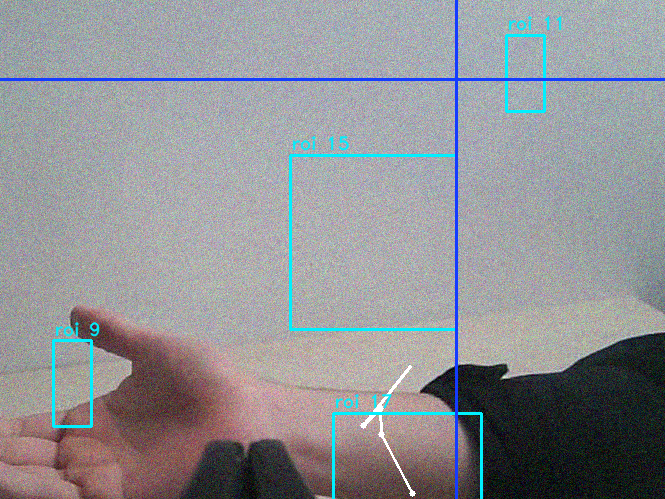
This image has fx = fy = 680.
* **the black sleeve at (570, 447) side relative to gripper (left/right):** Right
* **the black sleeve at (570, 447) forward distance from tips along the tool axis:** 0.161 meters
